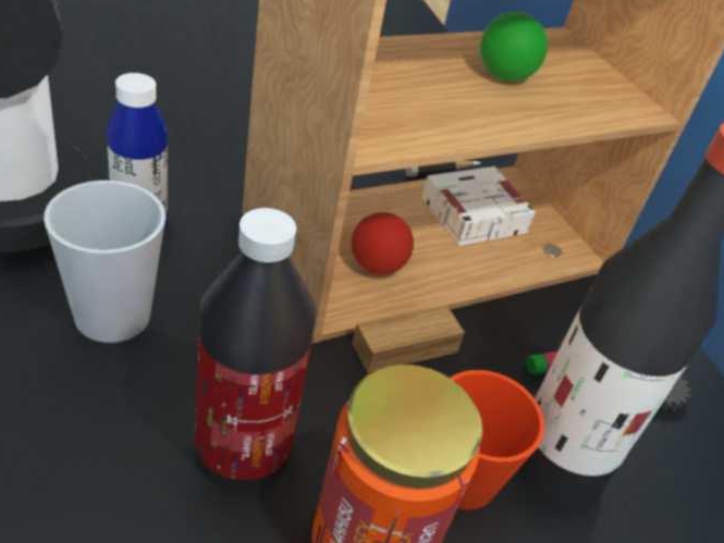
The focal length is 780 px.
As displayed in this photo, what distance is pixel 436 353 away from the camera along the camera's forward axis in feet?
2.167

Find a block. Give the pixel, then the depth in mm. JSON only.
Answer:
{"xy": [407, 337], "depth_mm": 642}

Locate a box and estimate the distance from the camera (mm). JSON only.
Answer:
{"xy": [477, 205], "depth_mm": 775}

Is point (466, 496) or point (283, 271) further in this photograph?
point (466, 496)

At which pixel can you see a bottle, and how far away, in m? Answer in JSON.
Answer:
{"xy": [640, 326], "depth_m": 0.456}

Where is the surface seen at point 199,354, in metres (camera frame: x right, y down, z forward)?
(-0.098, 0.050, 0.481)

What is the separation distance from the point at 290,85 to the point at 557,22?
32.96 inches

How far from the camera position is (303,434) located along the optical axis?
58.6 centimetres

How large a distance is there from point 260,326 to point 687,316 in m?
0.246

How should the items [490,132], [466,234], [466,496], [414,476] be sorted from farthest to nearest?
[466,234] > [490,132] > [466,496] > [414,476]

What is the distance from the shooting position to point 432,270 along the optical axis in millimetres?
736

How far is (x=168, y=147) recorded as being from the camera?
2.691 feet

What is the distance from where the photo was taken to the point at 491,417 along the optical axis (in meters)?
0.573

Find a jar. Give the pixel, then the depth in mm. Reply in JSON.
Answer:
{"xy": [399, 460], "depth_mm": 412}

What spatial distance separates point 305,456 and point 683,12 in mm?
475

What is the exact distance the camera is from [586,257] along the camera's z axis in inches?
31.11

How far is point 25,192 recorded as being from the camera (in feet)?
2.203

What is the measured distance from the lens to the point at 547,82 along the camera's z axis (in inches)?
26.92

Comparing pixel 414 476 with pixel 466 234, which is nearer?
pixel 414 476

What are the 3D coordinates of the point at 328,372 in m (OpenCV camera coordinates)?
(-0.027, 0.082, 0.634)

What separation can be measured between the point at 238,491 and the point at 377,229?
25.4 centimetres
